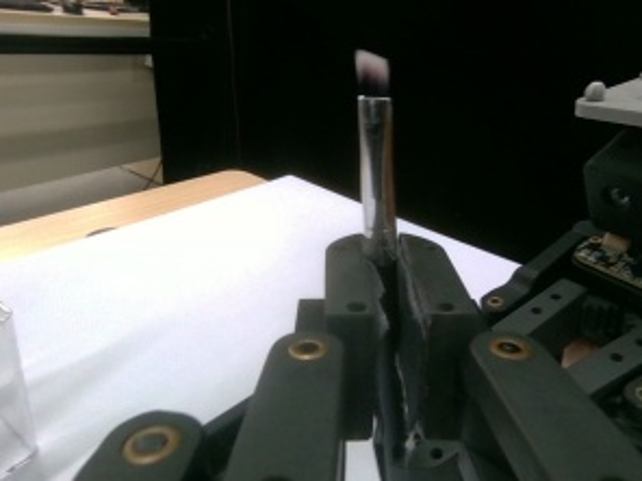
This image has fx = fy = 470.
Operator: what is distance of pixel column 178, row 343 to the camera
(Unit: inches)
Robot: I'd estimate 12.7 in.
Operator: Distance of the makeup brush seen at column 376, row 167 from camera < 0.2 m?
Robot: Yep
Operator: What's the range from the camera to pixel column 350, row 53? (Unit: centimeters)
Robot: 112.9 cm or so.
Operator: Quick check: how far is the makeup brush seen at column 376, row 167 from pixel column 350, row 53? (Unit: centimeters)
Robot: The distance is about 112.7 cm.
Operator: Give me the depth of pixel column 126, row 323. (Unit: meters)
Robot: I'd say 0.334 m.
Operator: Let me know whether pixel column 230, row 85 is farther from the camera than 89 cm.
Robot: Yep
